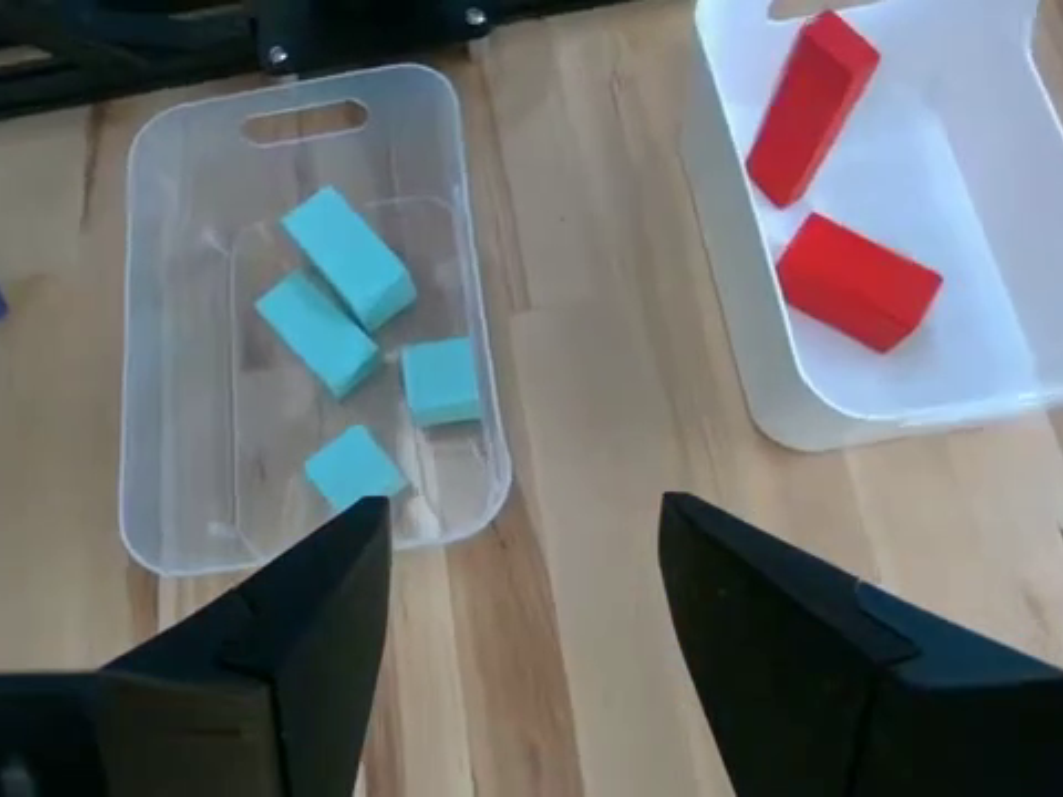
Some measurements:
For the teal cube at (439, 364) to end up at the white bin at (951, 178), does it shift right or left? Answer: right
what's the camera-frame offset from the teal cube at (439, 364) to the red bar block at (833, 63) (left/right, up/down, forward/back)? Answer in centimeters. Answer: right by 14.9, up by 11.1, back by 3.9
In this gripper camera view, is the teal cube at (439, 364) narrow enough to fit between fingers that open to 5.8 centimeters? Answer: Yes.
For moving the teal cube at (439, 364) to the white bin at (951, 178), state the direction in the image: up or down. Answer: up
